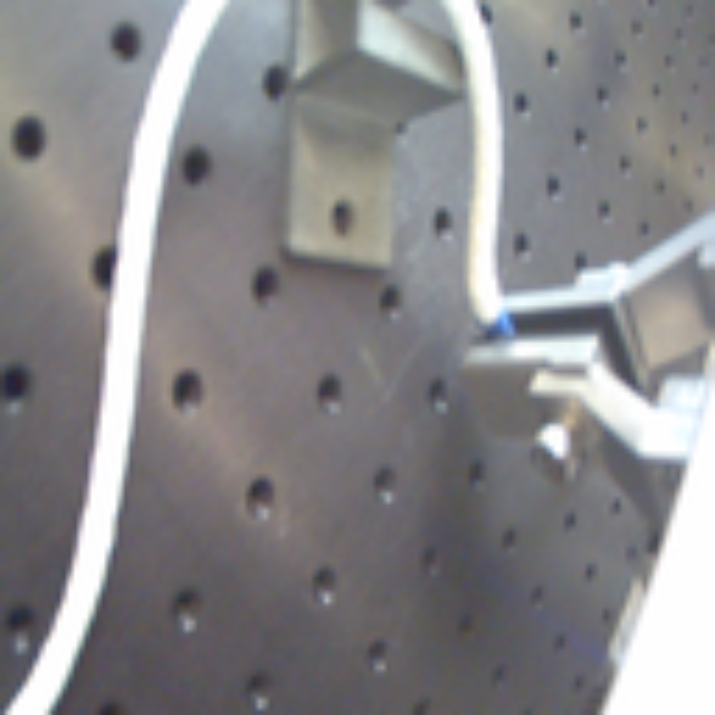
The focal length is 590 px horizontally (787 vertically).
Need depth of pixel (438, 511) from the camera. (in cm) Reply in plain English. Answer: Maybe 15.9 centimeters.
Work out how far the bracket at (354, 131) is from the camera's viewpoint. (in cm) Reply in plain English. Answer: Approximately 13.5 centimeters.
